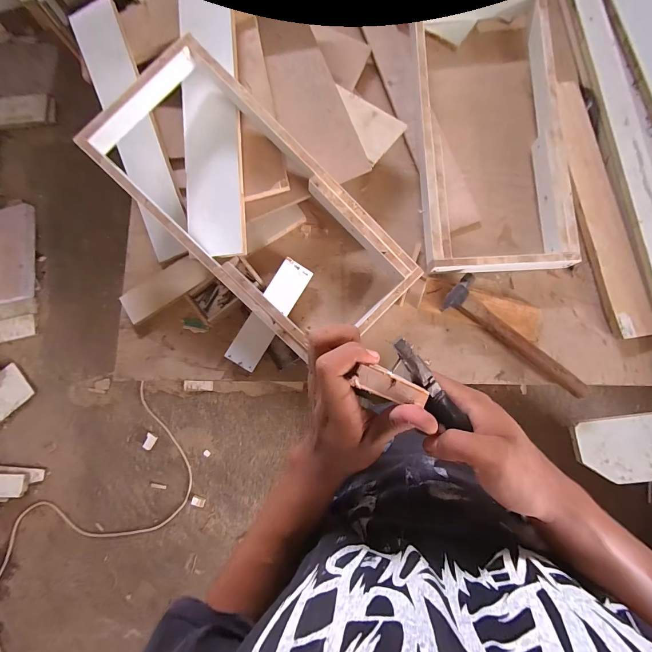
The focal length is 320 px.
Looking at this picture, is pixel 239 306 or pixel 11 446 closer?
pixel 239 306

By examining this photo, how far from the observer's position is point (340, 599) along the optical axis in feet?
0.77

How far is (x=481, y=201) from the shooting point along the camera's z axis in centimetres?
69.4

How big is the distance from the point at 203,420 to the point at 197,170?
103.7 centimetres

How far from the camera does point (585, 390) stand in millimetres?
587

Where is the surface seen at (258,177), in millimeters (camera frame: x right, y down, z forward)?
(-133, -294, 637)

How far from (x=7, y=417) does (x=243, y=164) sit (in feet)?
4.96

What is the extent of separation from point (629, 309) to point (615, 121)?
376mm

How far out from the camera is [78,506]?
4.289 ft

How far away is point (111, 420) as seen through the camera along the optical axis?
1.35 meters

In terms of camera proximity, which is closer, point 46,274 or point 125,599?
point 125,599

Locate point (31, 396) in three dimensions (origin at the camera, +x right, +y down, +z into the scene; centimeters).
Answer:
(-121.6, 29.0, 133.3)

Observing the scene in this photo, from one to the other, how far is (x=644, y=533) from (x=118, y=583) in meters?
2.05

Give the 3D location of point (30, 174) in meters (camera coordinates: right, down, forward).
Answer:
(-1.240, -0.634, 1.351)

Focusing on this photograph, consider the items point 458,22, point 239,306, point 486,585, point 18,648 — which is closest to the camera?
point 486,585

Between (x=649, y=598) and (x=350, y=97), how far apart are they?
81.4 centimetres

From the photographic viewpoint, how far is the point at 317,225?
2.302 ft

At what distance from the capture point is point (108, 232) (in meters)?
1.41

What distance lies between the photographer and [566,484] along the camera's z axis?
250mm

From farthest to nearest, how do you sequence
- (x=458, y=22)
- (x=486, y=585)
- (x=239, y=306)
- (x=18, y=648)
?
1. (x=18, y=648)
2. (x=458, y=22)
3. (x=239, y=306)
4. (x=486, y=585)

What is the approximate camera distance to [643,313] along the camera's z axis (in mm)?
608

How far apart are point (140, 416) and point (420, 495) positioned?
4.513 feet

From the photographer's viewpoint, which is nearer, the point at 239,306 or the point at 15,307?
the point at 239,306
